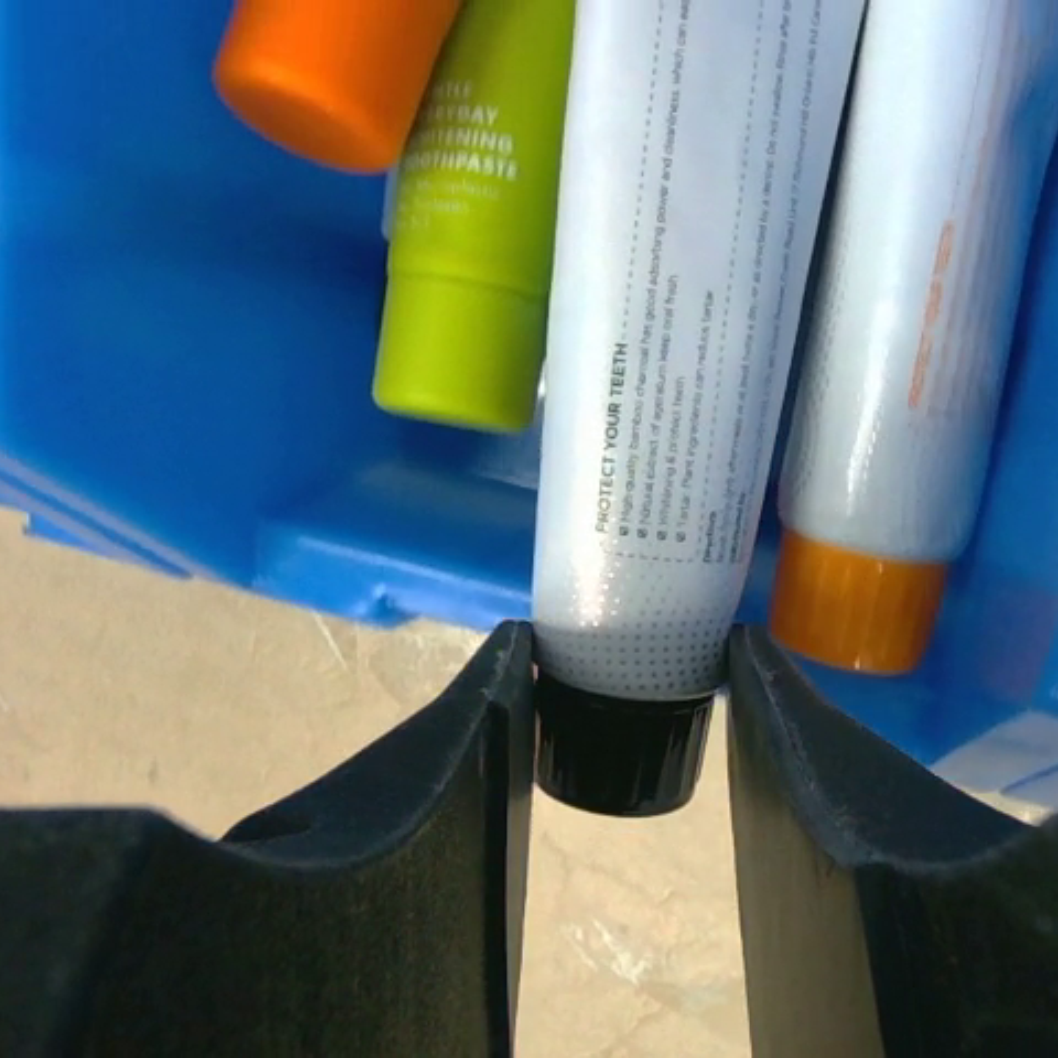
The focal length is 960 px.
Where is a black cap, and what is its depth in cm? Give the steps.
Position in the image: (616, 743)
Edges: (607, 815), (623, 699)
Span in pixels = sqrt((623 - 607)^2 + (815 - 699)^2) = 117 px
True span ≈ 1.7 cm
Depth = focal length * true span / span in pixels = 960 * 1.7 / 117 = 13.9 cm
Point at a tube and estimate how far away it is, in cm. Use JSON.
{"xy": [706, 93], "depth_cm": 11.7}
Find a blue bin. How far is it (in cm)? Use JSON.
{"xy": [38, 285], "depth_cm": 12.4}
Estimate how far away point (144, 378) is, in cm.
14.5
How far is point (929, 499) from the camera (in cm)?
13.9
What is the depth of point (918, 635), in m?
0.147
